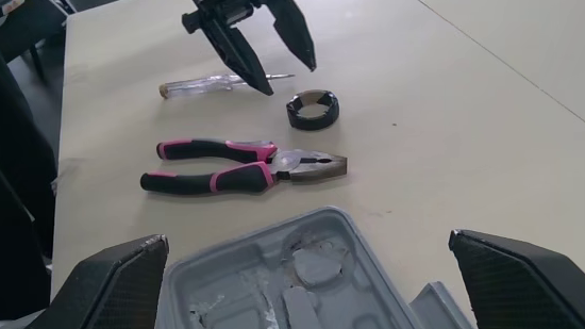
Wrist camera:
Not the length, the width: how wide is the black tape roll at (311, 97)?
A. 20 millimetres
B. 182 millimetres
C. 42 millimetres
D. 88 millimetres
C.
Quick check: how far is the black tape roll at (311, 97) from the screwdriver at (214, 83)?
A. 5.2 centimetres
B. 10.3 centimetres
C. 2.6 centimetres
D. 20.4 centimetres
B.
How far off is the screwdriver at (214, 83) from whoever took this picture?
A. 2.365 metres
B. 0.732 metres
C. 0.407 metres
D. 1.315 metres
C.
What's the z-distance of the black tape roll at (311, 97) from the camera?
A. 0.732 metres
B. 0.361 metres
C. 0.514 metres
B.
